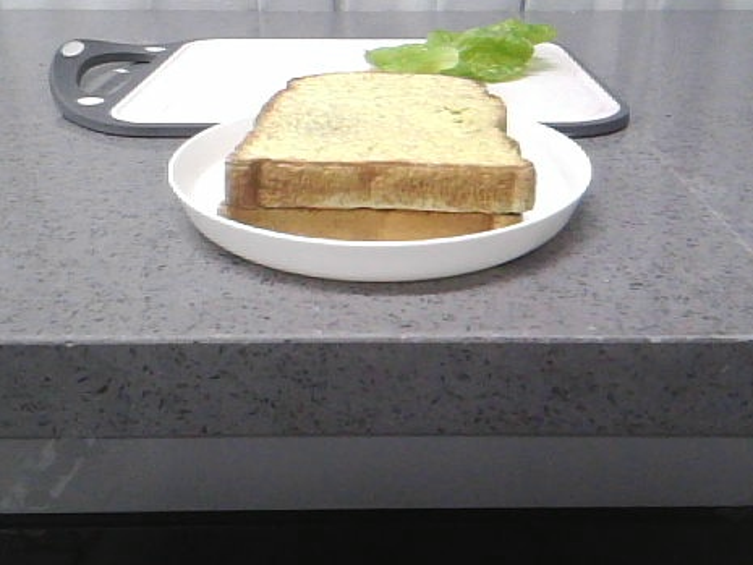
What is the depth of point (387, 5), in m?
0.850
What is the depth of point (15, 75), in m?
0.892
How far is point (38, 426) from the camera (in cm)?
27.2
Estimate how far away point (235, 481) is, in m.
0.306
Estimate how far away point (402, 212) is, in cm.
29.9
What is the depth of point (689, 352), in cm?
26.1
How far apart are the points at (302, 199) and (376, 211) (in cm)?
2.8
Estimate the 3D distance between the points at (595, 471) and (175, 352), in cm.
16.6
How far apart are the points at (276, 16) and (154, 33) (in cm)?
13.2
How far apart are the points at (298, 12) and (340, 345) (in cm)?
64.7
